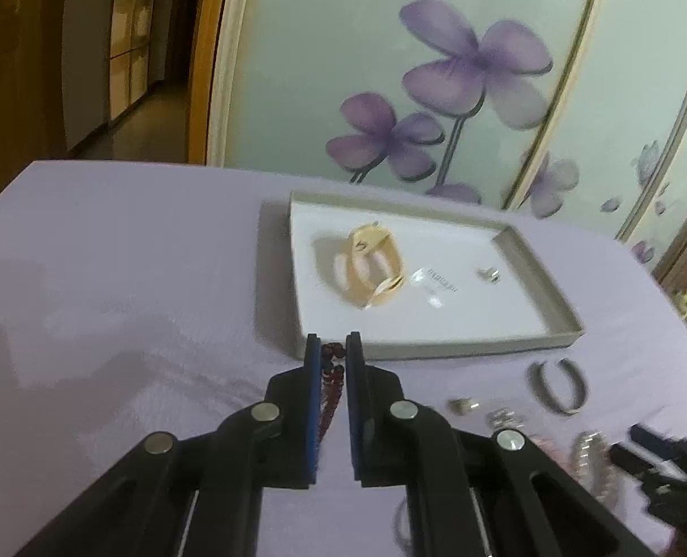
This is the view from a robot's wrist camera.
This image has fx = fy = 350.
<question>Quick one: depth of the spot at pixel (448, 48), in inches?</question>
<answer>23.8 inches, roughly.</answer>
<question>Hey, which is nearer the camera, the spot at pixel (196, 265) or the spot at pixel (118, 400)?</question>
<answer>It's the spot at pixel (118, 400).</answer>
<question>Find the distance between the spot at pixel (585, 88) and the camera. (in inches)</question>
<answer>I'd estimate 27.4 inches.</answer>
<question>Guess how far the spot at pixel (155, 424) is from the lens. (in inches)</question>
<answer>Around 6.9 inches.</answer>
<question>Give me the depth of the spot at pixel (587, 70). (in inches)</question>
<answer>25.7 inches from the camera.</answer>
<question>What is the depth value of the spot at pixel (376, 112), in inches?</question>
<answer>The depth is 27.5 inches.</answer>
<question>Roughly how far is the spot at pixel (448, 48) from the spot at pixel (585, 88) in the actual scene, in inches?</question>
<answer>roughly 18.8 inches</answer>
